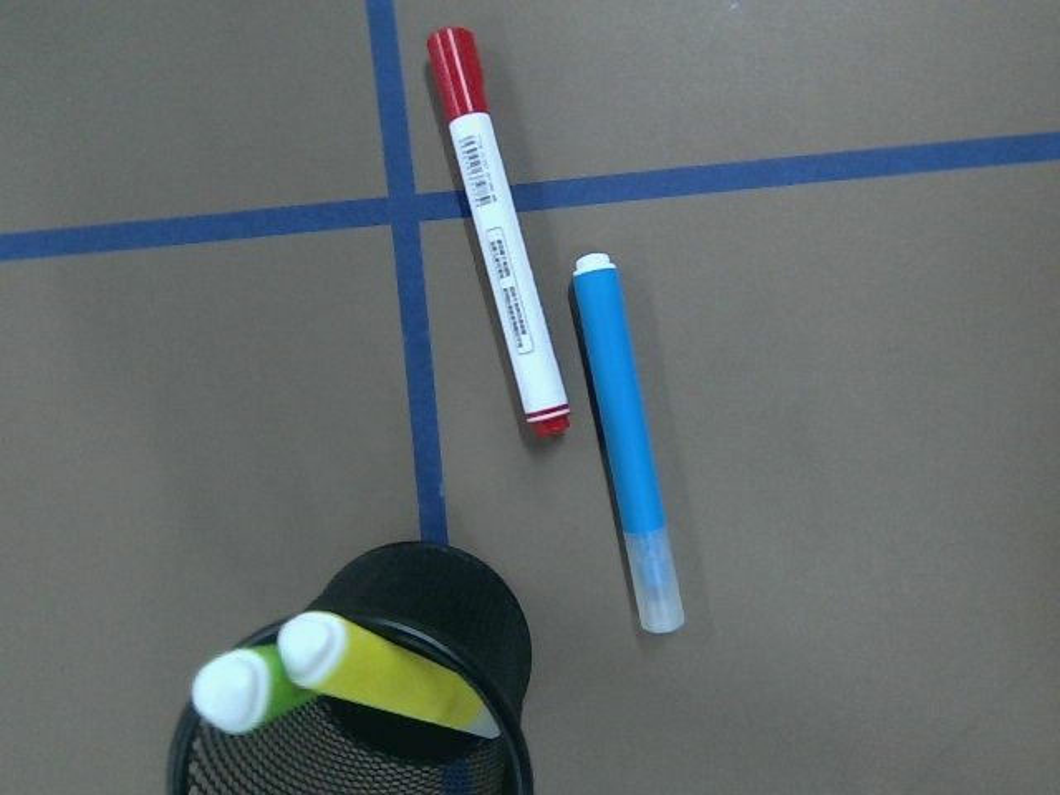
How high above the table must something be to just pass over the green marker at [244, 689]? roughly 0.131 m
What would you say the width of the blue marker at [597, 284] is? roughly 0.014 m
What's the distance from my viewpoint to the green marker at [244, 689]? roughly 0.148 m
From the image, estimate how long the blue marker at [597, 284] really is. roughly 0.133 m
